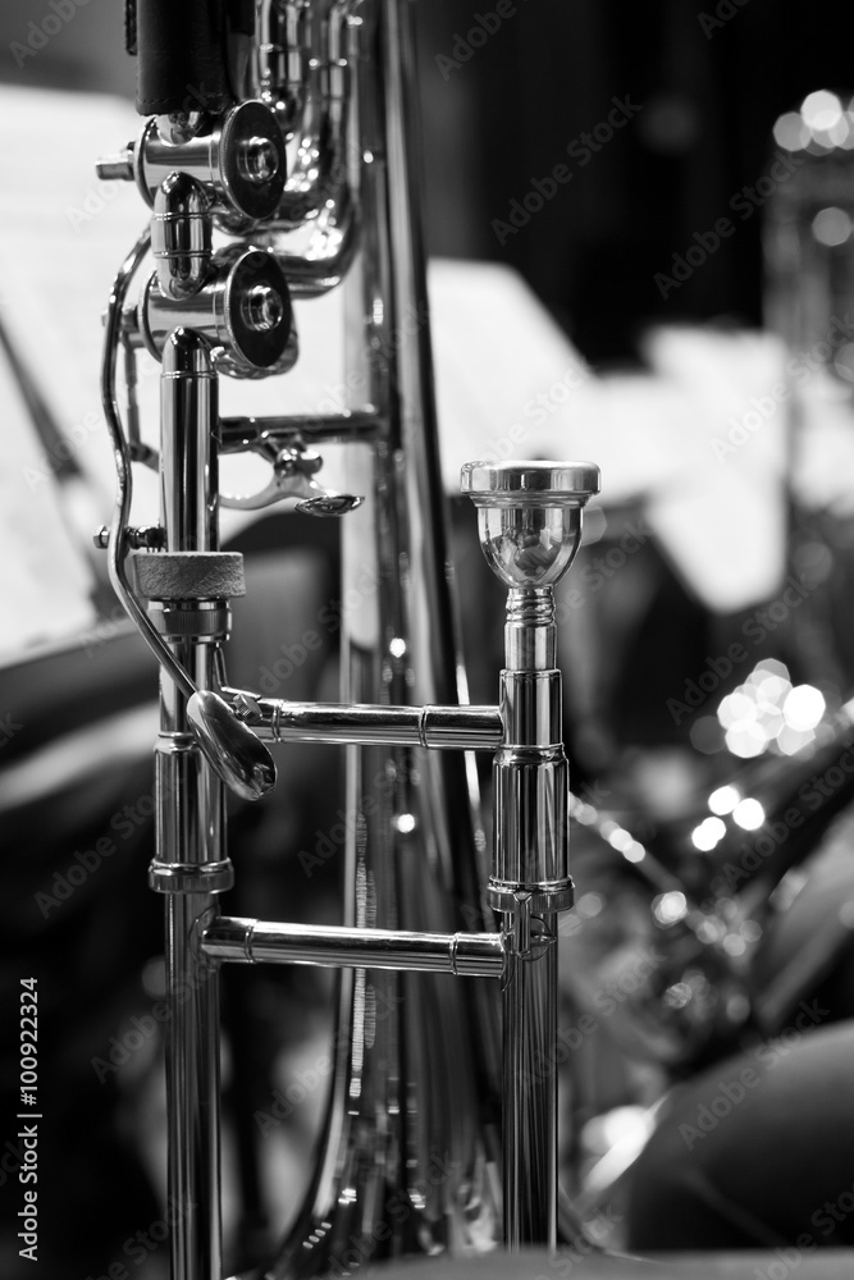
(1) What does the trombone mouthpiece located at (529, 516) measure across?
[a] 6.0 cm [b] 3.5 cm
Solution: b
